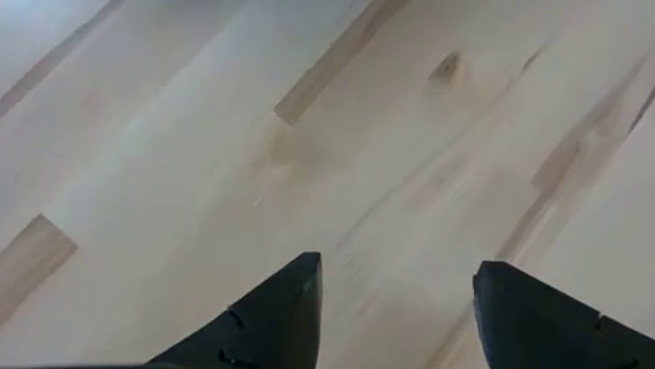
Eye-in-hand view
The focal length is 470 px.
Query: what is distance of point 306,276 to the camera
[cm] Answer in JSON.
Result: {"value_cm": 9.0}
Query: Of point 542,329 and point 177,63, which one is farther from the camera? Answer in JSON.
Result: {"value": "point 177,63"}
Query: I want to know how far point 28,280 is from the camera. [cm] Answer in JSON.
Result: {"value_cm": 19.5}
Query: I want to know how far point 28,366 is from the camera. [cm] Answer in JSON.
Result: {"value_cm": 18.7}
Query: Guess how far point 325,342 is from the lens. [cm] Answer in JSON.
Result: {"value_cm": 18.6}
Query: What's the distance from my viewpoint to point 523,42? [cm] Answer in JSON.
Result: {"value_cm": 21.5}
